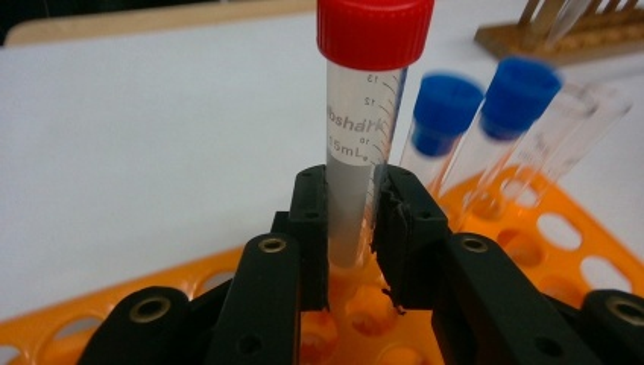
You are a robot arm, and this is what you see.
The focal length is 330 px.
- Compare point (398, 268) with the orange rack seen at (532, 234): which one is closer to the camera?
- Point (398, 268)
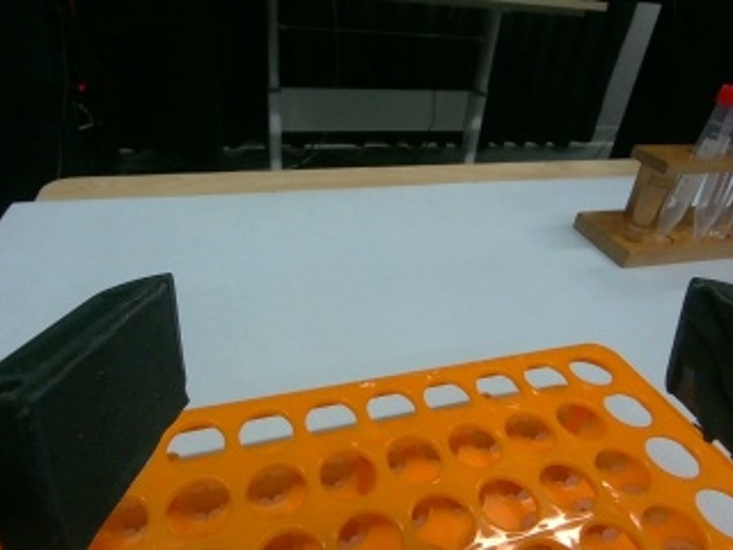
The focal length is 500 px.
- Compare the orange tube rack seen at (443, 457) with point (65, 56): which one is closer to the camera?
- The orange tube rack seen at (443, 457)
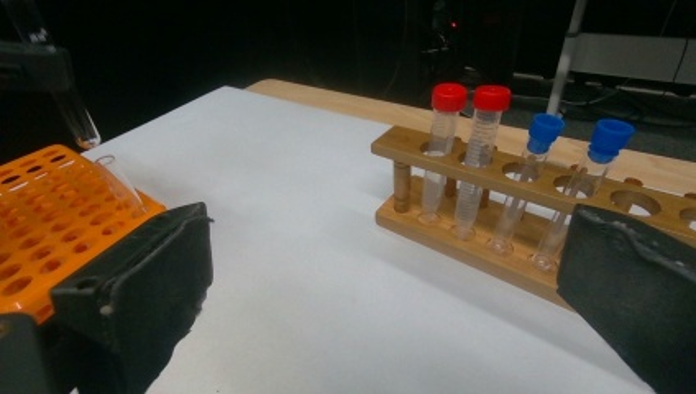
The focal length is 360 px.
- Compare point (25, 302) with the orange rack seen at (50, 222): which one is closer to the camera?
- Point (25, 302)
